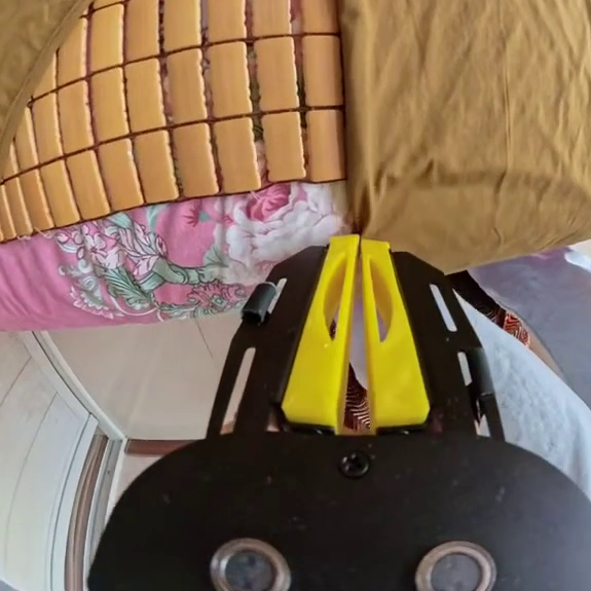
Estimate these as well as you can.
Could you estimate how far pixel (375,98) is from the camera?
I'd estimate 13.3 cm.
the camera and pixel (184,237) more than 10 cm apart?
Yep
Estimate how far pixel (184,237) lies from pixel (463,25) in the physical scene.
About 22.6 cm.
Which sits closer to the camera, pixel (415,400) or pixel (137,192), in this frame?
Pixel (415,400) is closer.
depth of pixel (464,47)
Pixel (464,47) sits about 11.3 cm away.
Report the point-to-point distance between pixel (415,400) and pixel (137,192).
It's about 17.9 cm.
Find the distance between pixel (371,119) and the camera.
It's about 13.9 cm away.
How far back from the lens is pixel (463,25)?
10.4 cm, roughly.
